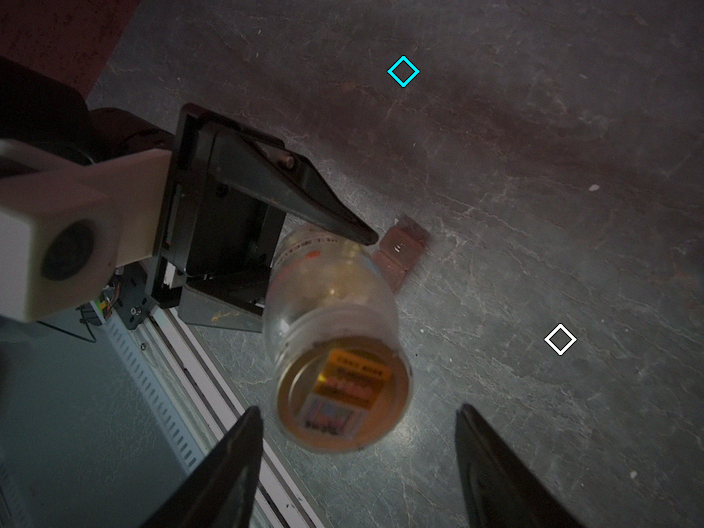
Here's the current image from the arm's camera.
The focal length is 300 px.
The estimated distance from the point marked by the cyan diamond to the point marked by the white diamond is 0.303 m.
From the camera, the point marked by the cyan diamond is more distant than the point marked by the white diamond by 0.052 m.
